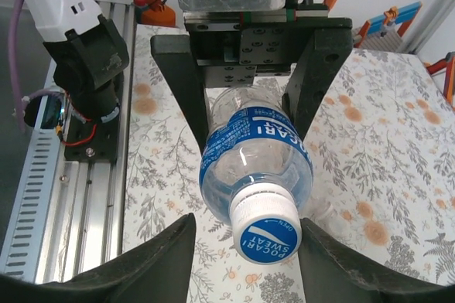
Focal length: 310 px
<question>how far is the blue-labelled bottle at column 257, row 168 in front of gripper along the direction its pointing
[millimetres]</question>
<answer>Roughly 21 millimetres</answer>
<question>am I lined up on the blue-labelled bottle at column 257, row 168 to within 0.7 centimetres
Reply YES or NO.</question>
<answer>NO</answer>
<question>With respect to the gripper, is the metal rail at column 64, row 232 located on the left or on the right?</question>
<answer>Left</answer>
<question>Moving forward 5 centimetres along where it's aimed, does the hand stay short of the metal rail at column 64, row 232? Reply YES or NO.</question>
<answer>YES</answer>
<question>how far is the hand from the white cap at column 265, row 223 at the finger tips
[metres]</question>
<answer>Roughly 0.026 metres</answer>
